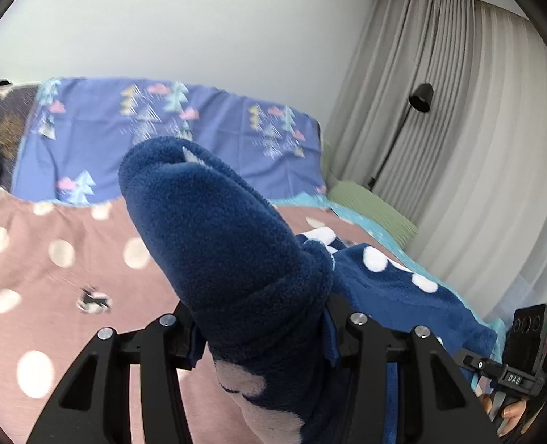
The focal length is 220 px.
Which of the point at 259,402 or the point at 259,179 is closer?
the point at 259,402

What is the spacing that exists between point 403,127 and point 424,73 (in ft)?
1.319

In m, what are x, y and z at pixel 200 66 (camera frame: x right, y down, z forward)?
(-0.336, -0.735, 0.828)

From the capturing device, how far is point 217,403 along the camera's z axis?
194 mm

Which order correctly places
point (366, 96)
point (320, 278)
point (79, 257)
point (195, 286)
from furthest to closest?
point (366, 96) > point (79, 257) > point (320, 278) > point (195, 286)

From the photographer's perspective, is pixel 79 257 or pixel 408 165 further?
pixel 408 165

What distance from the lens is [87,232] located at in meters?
0.414

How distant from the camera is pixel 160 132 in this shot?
739 mm

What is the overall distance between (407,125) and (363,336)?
137.2 cm

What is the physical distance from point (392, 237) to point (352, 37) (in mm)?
1436

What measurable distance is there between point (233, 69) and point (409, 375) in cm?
122.2

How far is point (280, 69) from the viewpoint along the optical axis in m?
1.069

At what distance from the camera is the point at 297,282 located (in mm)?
79

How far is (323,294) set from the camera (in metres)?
0.090

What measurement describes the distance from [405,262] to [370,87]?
3.791ft

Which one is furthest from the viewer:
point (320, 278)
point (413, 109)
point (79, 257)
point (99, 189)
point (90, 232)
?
point (413, 109)

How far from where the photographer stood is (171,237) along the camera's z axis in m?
0.065

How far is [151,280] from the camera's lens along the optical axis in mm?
401

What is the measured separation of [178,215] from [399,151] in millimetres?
1365

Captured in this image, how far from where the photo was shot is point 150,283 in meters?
0.386

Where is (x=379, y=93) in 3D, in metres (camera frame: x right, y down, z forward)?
(0.696, -0.825, 1.154)

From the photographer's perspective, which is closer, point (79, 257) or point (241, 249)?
point (241, 249)

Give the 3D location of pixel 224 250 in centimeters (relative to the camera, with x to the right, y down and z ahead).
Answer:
(-1.5, 0.9, 6.8)
